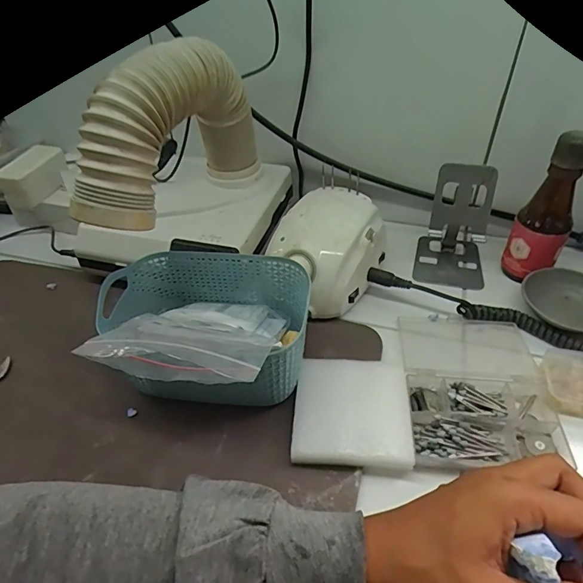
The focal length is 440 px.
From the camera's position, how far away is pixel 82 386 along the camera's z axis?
415mm

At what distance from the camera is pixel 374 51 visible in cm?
51.1

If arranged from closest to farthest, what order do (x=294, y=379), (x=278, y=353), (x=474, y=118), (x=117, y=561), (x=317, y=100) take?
(x=117, y=561) → (x=278, y=353) → (x=294, y=379) → (x=317, y=100) → (x=474, y=118)

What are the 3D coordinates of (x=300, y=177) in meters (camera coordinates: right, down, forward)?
(0.012, -0.150, 0.577)

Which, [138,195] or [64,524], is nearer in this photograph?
[64,524]

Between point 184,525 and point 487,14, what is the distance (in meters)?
0.618

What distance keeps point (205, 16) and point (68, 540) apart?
0.481m

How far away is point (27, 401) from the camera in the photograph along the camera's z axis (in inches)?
16.30

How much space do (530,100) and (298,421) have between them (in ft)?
1.353

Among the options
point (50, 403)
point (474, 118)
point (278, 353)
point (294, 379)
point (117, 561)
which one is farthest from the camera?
point (474, 118)

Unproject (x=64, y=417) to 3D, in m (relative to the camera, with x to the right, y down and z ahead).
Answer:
(-0.206, 0.114, 0.397)

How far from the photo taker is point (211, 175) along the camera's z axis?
0.515 metres

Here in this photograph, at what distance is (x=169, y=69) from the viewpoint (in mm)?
337

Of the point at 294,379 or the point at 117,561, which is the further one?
the point at 294,379

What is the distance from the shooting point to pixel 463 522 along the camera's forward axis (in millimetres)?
240

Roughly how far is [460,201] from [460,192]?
0.010 m

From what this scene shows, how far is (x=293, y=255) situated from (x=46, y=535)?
0.293 m

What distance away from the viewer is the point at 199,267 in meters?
0.419

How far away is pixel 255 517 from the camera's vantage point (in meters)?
0.256

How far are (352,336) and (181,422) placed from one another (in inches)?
7.02

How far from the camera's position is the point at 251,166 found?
0.514 metres

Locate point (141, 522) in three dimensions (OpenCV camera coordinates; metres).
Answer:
(-0.087, 0.134, 0.255)
